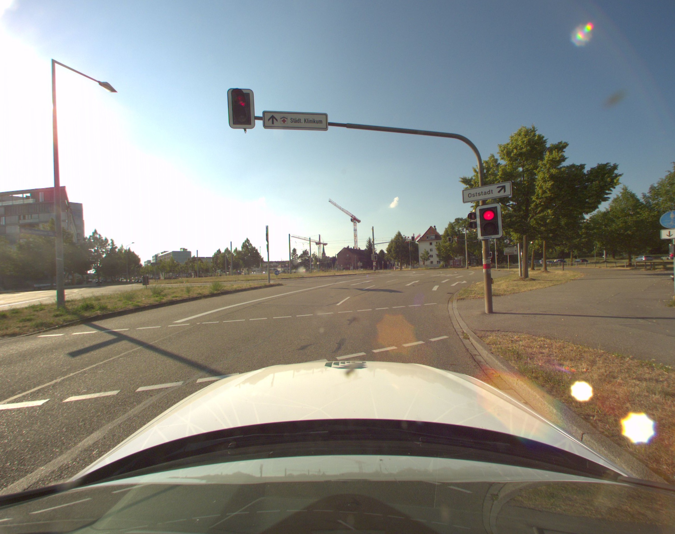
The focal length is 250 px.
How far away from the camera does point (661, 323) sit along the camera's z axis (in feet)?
17.1

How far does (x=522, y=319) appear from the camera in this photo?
254 inches

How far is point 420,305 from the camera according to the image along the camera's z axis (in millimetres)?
9580

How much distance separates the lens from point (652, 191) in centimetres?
1909

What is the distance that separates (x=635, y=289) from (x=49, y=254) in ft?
244

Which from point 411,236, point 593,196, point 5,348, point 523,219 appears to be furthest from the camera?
point 411,236

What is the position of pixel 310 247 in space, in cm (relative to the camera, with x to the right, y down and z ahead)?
(-787, -427, 6185)

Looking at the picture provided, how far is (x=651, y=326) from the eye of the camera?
5068mm

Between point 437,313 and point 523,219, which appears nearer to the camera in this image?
point 437,313

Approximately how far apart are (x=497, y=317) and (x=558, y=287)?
795 cm

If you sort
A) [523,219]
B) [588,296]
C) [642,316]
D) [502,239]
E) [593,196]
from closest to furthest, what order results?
1. [642,316]
2. [588,296]
3. [593,196]
4. [523,219]
5. [502,239]

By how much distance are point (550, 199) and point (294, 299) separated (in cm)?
1668

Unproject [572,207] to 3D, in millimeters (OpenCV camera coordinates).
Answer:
(12346, -3071, 13571)

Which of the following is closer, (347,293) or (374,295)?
(374,295)

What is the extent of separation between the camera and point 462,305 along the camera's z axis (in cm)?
922

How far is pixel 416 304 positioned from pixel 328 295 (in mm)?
5295

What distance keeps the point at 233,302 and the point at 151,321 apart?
408cm

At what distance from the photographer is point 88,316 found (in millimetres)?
8040

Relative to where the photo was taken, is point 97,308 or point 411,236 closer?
point 97,308

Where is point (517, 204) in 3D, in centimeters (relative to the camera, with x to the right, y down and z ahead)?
(1184, -406, 1707)

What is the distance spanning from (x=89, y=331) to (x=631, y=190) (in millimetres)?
45473

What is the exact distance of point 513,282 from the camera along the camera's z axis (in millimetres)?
15832

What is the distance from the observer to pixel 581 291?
10412 millimetres
